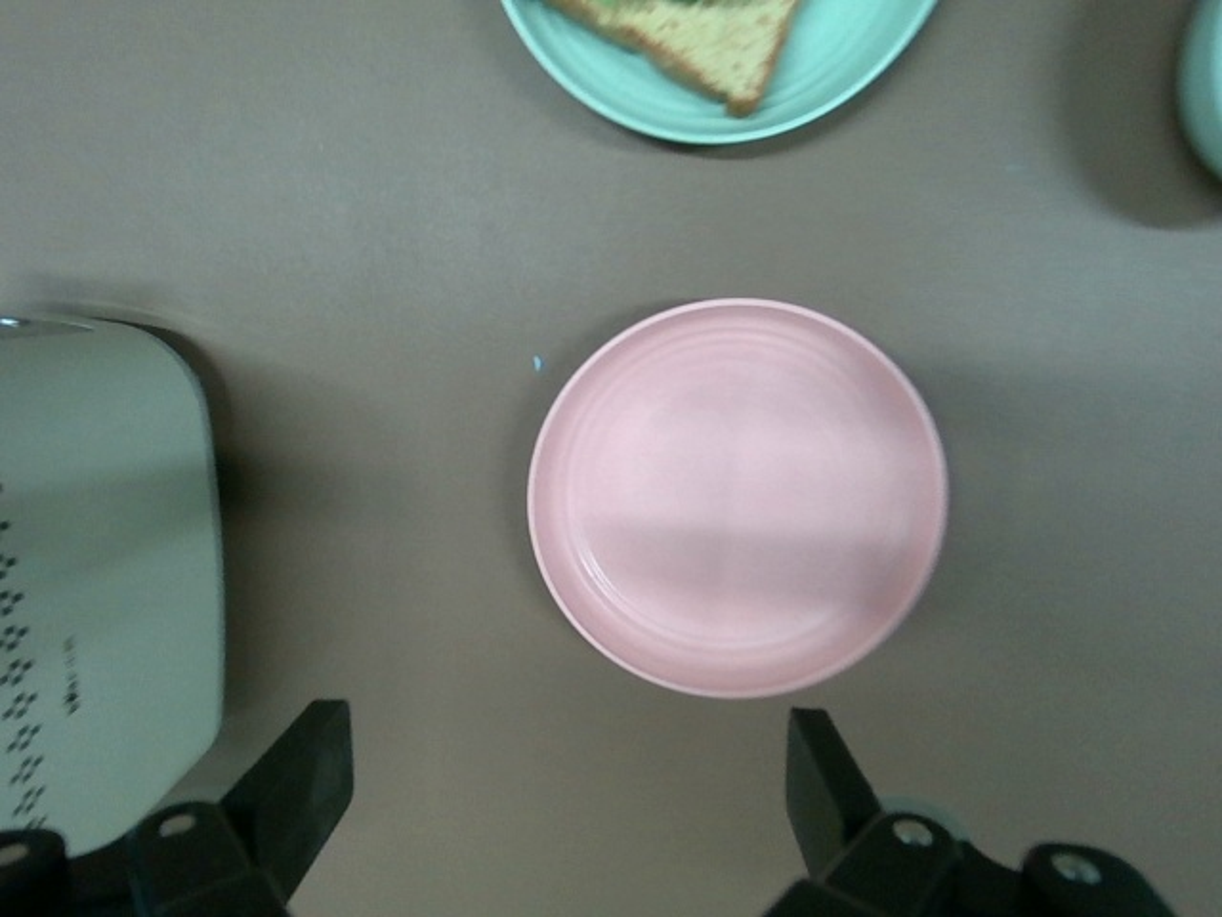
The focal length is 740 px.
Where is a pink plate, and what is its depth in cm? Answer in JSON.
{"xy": [739, 497], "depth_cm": 37.8}
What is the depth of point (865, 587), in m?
0.380
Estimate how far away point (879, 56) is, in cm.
31.1
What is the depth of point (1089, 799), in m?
0.405
